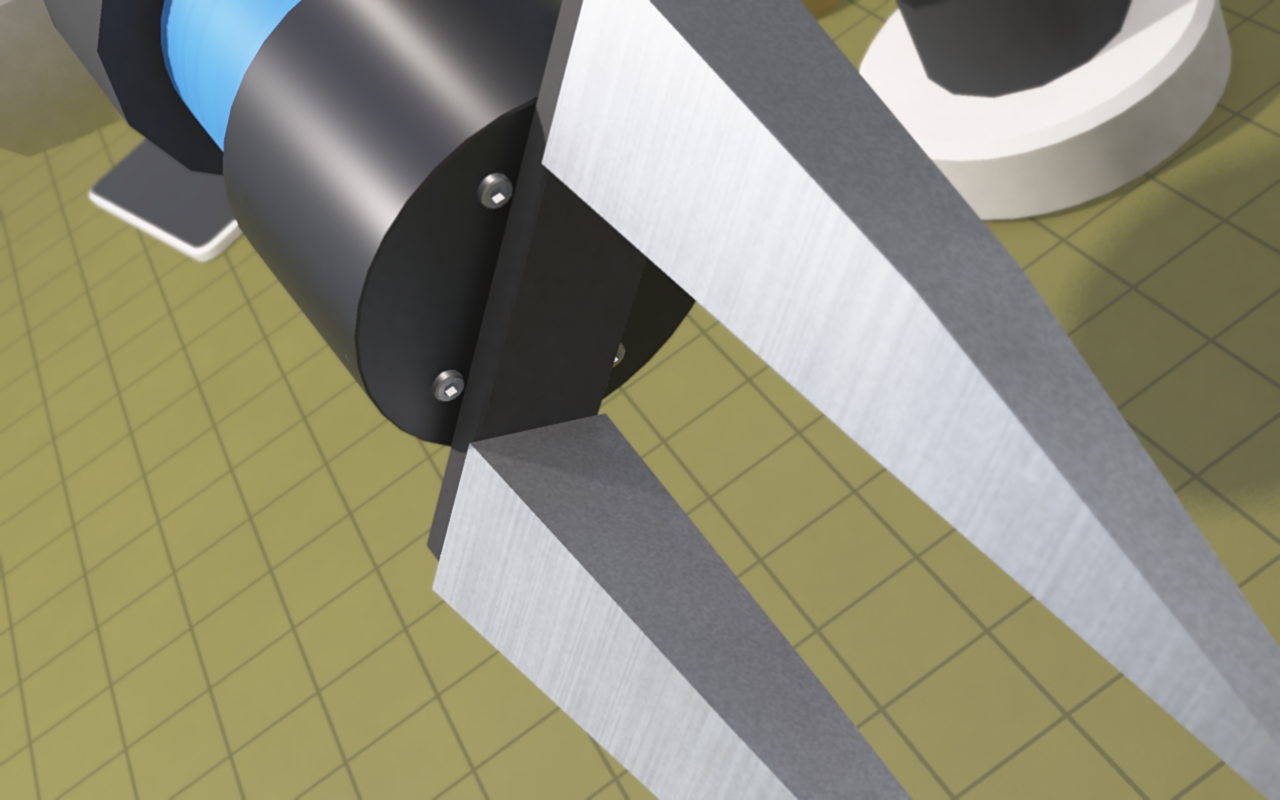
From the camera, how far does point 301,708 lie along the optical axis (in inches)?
21.34

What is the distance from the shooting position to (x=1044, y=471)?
164 mm

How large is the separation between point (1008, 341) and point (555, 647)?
0.093 meters

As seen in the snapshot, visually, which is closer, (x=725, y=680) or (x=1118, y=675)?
(x=725, y=680)

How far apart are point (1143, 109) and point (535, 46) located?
0.341 m

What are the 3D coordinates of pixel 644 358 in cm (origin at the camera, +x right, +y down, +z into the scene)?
(0.1, -0.7, 26.5)

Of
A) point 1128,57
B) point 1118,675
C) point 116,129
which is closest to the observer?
point 1118,675

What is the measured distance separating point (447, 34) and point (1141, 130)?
0.349 meters

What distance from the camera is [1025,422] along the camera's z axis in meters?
0.165

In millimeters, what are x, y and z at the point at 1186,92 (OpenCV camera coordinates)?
(176, -99, 521)

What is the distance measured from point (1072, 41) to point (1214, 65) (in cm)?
4.9

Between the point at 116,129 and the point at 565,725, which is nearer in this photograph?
the point at 565,725

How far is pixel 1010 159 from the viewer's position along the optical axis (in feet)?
1.717

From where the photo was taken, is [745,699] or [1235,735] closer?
[1235,735]

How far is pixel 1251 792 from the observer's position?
1.240ft

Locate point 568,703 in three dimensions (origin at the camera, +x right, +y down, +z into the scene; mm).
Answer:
(-11, 45, 238)

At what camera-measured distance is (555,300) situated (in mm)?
234

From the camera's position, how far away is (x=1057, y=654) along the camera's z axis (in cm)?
42.6

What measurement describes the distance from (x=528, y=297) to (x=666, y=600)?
0.155 ft

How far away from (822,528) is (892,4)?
0.274 meters

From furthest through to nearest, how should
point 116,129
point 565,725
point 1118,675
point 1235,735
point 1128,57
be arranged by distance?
point 116,129
point 1128,57
point 565,725
point 1118,675
point 1235,735

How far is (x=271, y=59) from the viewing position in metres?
0.238

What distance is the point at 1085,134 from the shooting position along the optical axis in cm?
51.4
